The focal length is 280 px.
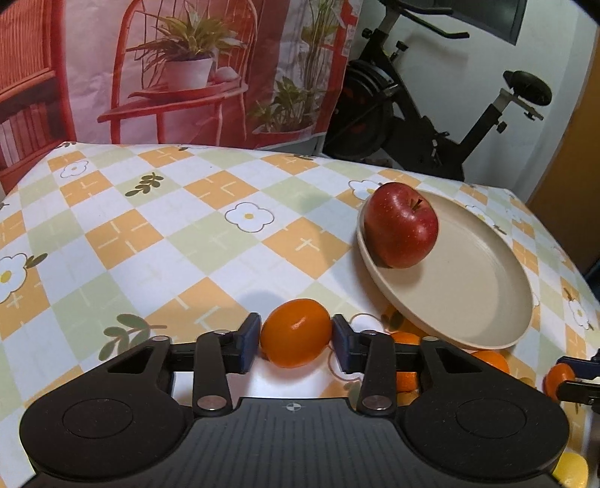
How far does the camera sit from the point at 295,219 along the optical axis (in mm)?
256

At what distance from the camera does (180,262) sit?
19.8 centimetres

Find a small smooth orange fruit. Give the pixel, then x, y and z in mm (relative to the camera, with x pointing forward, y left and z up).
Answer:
(295, 338), at (133, 0, -41)

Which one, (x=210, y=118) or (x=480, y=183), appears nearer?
(x=210, y=118)

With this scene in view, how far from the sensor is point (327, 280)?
0.211m

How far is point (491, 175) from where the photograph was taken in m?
1.108

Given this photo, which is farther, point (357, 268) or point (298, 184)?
point (298, 184)

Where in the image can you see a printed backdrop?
(188, 68)

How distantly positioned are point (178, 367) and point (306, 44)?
1044 millimetres

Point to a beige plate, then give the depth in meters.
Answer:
[469, 297], 0.219 meters

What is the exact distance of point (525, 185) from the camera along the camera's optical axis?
99.6cm

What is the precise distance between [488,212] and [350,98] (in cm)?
100.3

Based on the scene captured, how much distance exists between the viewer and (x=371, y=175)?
35.7 centimetres

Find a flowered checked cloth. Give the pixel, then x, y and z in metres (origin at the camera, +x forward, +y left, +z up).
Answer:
(150,240), at (0.207, 0.117, 0.011)

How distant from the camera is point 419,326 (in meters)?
0.170

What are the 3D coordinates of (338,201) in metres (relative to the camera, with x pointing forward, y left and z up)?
(0.293, -0.046, 0.056)

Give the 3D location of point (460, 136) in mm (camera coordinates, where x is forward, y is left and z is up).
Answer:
(1118, -817, 578)

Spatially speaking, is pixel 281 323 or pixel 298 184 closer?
pixel 281 323

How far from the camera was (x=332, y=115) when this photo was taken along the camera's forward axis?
123.7cm

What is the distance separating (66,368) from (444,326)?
26.8 centimetres

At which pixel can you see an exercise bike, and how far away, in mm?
(428, 125), 894 mm

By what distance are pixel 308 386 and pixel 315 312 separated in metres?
0.048
